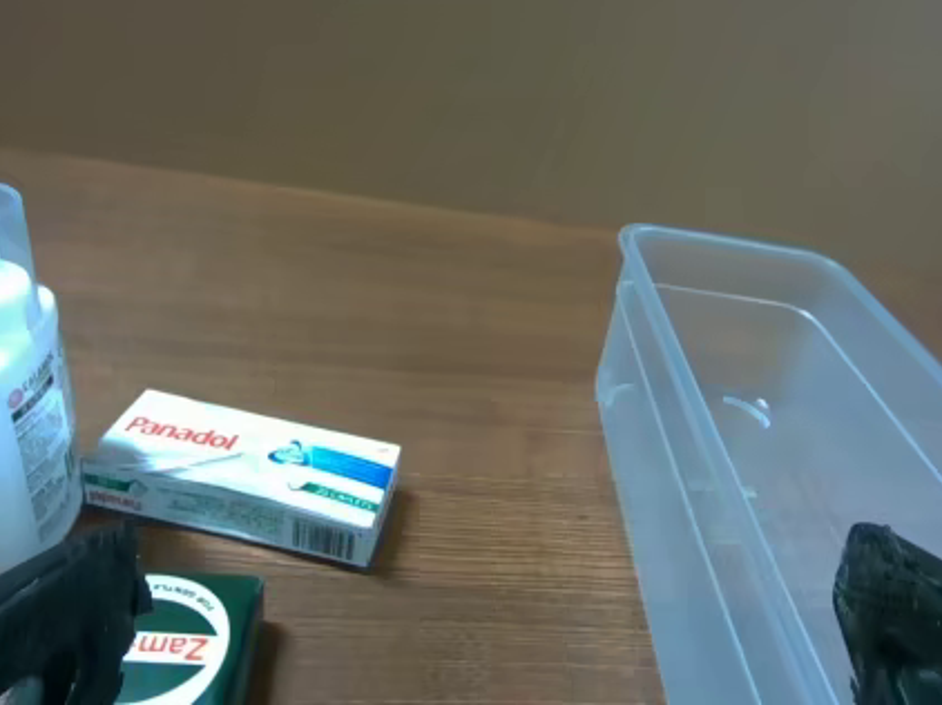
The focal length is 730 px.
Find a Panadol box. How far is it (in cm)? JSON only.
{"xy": [215, 469], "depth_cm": 28.8}
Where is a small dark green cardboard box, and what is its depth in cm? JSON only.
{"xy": [190, 652], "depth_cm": 22.3}
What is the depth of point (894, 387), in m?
0.346
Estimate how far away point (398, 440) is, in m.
0.361
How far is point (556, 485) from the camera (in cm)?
35.5
